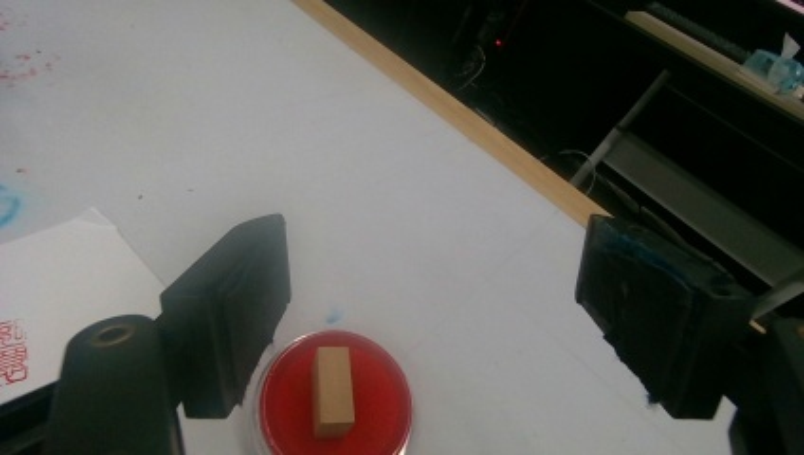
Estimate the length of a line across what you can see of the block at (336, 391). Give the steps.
Physical size ≈ 1.6 cm
Endpoints: (313, 391), (351, 391)
Size in pixels = 351 - 313 = 38 px
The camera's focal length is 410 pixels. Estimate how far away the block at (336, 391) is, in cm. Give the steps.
Depth = focal length * physical size / size in pixels = 410 * 1.6 / 38 = 17.3 cm
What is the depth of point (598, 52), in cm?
143.8
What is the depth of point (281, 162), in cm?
32.7
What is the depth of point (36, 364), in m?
0.18
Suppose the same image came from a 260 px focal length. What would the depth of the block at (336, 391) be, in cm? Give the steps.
Depth = focal length * physical size / size in pixels = 260 * 1.6 / 38 = 10.9 cm
